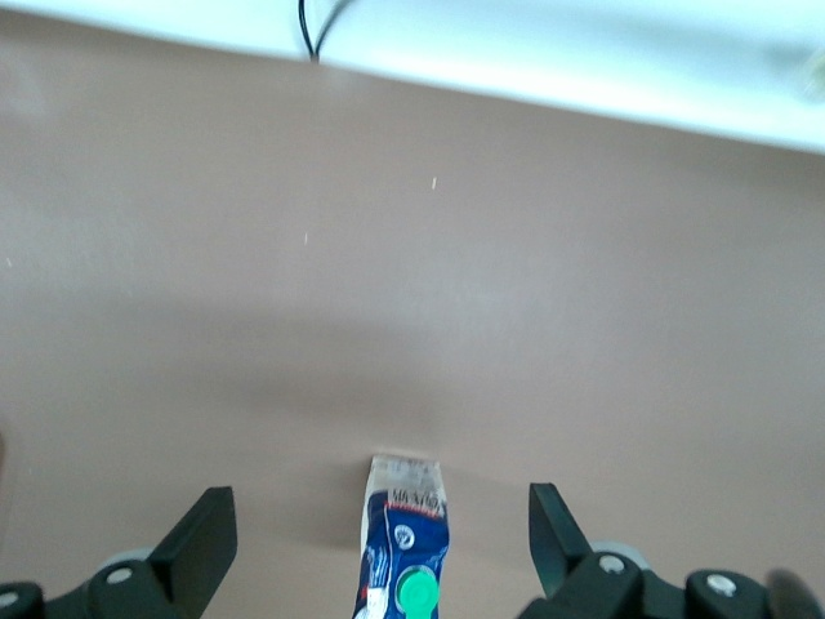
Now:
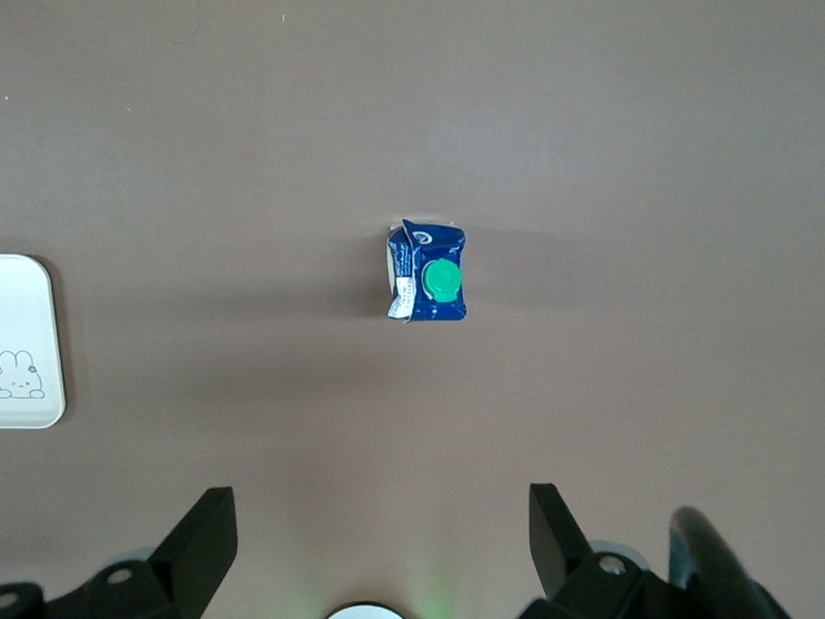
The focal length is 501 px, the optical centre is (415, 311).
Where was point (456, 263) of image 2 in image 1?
[436, 575]
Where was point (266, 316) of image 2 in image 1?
hidden
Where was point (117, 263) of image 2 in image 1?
[75, 446]
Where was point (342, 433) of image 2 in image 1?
out of view
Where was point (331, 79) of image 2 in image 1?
[341, 303]
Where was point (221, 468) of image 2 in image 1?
out of view
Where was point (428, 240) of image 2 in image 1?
[410, 542]
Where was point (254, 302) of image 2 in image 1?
hidden
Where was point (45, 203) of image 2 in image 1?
[16, 371]
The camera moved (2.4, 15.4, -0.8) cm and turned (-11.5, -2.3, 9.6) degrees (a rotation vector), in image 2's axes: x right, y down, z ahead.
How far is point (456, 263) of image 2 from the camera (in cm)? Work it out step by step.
In image 1: (436, 575)
Lens distortion: small
With the camera's turn undone = (436, 575) rotated by (11.5, 2.3, -9.6) degrees = (486, 450)
Parallax in y = 450 − 263 = 187 px
Pixels from centre = 450 − 311 = 139 px
Depth = (focal length × move down − pixels from centre × move ahead) / parallax = (501 × 15.4 − 139 × (-0.8)) / 187 = (7715.4 − (-111.2)) / 187 = 7826.6 / 187 = 41.9 cm
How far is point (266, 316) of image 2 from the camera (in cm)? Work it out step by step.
In image 1: hidden, so can't triangulate
Depth ≈ 61.3 cm
